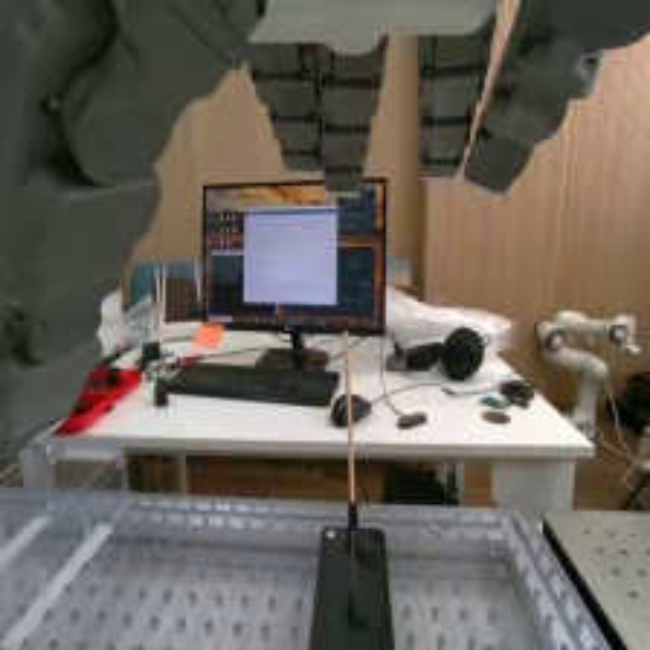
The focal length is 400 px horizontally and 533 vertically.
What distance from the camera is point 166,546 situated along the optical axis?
418 millimetres

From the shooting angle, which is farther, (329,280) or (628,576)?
(329,280)

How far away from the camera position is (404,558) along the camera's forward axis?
40.3 cm

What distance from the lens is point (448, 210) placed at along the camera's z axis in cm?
244.2

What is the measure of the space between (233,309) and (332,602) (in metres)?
0.858

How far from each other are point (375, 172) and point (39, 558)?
246.8 centimetres

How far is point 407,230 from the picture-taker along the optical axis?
2633mm

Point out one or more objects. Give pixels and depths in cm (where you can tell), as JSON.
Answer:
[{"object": "keyboard", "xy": [253, 384], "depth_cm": 97.0}, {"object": "mouse", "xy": [340, 413]}, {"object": "monitor", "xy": [294, 262], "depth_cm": 109.6}, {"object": "white table", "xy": [494, 428], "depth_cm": 80.2}]

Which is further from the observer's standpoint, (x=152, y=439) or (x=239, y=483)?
(x=239, y=483)

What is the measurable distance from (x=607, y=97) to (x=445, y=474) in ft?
7.534

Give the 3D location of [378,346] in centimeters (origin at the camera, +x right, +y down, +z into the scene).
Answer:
(16.0, 5.7, 129.3)

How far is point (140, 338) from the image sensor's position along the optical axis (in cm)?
120.3

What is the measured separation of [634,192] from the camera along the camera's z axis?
8.076 feet

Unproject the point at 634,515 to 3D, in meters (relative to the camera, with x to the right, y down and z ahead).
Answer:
(0.357, 0.169, 0.462)

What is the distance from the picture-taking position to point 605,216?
2479mm

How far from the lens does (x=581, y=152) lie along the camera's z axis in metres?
2.435

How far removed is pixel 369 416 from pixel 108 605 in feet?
1.878
